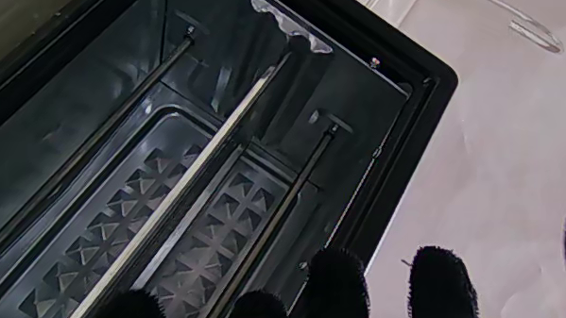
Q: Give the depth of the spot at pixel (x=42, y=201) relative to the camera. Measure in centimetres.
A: About 33.5 cm.
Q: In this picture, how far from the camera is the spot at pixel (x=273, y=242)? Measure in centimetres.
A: 37.8 cm or so.
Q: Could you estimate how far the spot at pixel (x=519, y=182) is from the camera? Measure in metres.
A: Estimated at 0.680 m.
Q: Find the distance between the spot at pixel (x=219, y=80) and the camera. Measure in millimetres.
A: The spot at pixel (x=219, y=80) sits about 372 mm away.
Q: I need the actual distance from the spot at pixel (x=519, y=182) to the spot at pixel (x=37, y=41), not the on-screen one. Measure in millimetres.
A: I get 629 mm.
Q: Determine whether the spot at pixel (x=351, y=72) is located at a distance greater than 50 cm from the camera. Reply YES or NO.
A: NO
